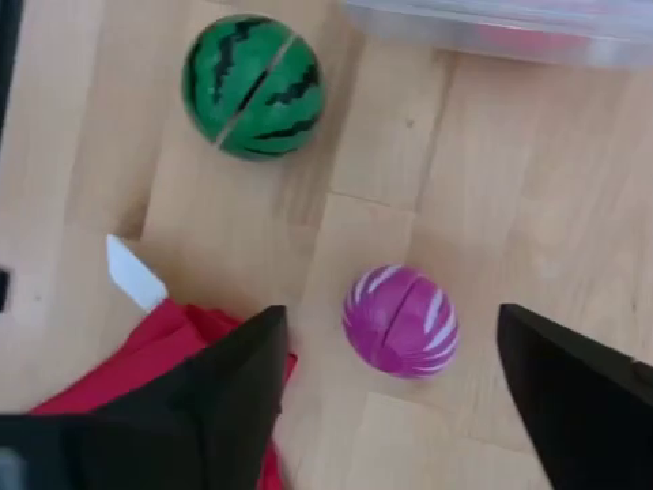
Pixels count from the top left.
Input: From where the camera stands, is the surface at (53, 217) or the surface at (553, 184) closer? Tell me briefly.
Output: I'd say the surface at (553, 184).
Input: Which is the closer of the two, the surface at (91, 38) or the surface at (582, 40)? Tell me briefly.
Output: The surface at (582, 40).
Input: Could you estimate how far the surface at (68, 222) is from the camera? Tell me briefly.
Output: I'd estimate 25.0 cm.
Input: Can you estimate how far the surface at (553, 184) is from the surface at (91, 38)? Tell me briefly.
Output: roughly 25.2 cm
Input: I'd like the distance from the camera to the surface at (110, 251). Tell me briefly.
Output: The depth is 23.7 cm.
